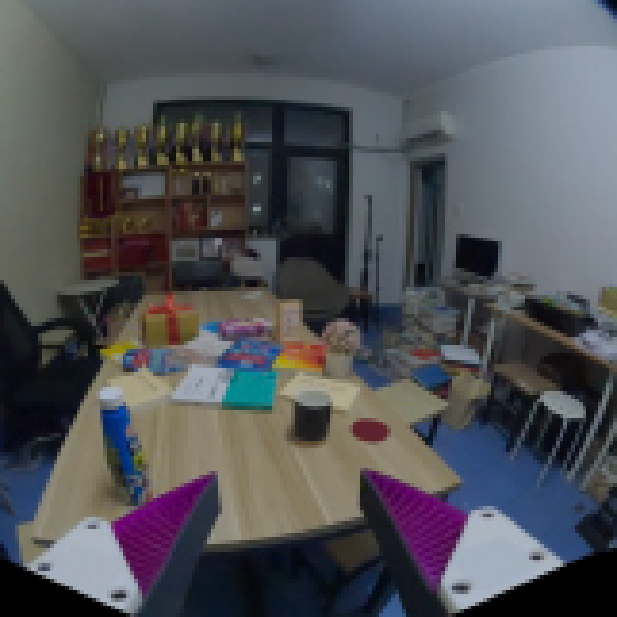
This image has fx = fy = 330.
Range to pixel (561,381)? 166 cm.
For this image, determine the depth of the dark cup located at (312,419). 68 cm.
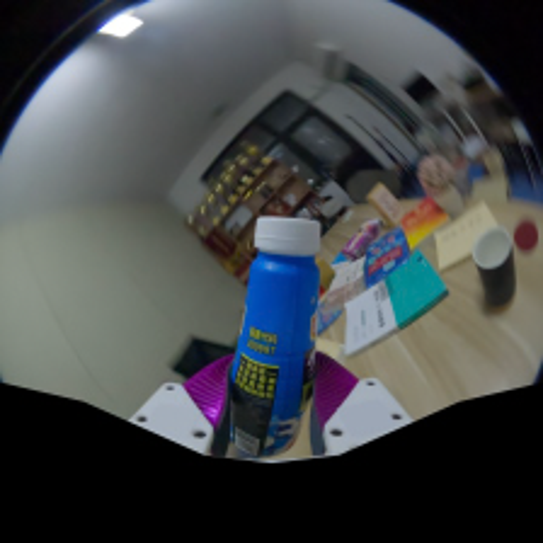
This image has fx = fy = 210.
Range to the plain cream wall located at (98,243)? 168 cm.
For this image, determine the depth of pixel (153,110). 156 cm.
